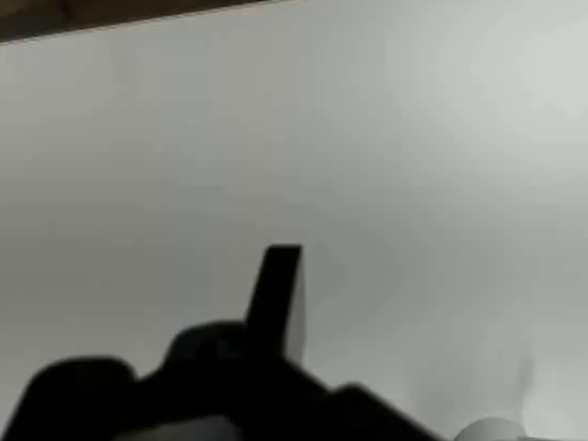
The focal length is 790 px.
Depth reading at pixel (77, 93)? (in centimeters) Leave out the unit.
62.7
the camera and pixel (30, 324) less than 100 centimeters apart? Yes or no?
Yes
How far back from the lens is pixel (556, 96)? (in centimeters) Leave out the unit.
59.2
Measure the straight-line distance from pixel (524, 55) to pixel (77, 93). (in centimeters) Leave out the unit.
34.5
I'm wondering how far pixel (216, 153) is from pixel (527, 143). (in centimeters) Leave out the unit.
24.7
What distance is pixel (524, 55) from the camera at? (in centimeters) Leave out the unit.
58.2
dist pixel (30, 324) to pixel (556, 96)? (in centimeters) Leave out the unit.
48.5
